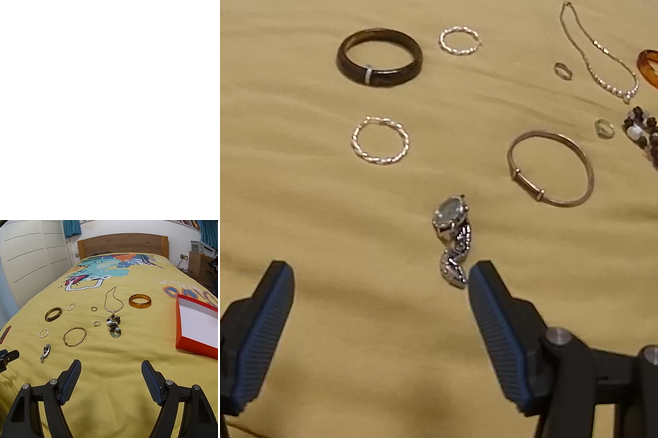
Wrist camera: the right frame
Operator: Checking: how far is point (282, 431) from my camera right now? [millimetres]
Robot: 140 millimetres.
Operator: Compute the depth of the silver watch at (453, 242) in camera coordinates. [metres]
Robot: 0.209 metres.
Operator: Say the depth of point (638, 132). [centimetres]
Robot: 27.3 centimetres.
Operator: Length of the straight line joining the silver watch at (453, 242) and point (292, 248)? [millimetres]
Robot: 94 millimetres.
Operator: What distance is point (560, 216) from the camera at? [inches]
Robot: 8.9 inches.
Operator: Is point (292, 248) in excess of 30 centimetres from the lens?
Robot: No.
